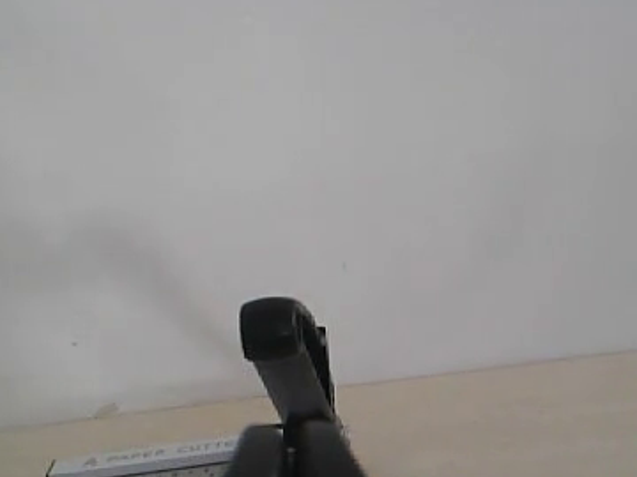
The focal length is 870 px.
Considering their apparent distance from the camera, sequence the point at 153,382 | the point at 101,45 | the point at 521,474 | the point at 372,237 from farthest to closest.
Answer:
the point at 153,382, the point at 372,237, the point at 101,45, the point at 521,474

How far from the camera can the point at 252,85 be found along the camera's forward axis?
0.614 metres

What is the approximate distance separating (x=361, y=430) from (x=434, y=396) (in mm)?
66

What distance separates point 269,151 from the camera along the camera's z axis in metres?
0.630

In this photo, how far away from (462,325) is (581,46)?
0.219 metres

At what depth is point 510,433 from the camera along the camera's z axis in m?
0.586

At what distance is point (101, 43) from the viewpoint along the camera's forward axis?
608 millimetres

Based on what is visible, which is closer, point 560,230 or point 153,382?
point 560,230

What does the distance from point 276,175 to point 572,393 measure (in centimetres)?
26.3

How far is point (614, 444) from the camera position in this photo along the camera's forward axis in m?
0.556

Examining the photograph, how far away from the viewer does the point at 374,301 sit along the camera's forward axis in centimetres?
66.6

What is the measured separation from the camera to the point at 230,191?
64.1 cm

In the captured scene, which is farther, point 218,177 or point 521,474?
point 218,177

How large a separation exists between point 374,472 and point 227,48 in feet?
0.999

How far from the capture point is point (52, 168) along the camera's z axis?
0.639 m

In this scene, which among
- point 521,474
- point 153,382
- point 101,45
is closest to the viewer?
point 521,474

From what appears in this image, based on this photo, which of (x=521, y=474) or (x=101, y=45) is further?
(x=101, y=45)

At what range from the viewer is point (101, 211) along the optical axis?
0.649 meters

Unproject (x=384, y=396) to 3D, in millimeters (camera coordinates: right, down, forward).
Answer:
(51, 121, 664)

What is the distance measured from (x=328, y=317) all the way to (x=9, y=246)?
0.817 ft

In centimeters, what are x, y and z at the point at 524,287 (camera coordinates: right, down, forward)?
(15.4, 3.7, 65.9)

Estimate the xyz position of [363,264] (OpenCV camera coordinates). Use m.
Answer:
(0.034, 0.019, 0.656)

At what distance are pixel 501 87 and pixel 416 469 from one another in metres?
0.266
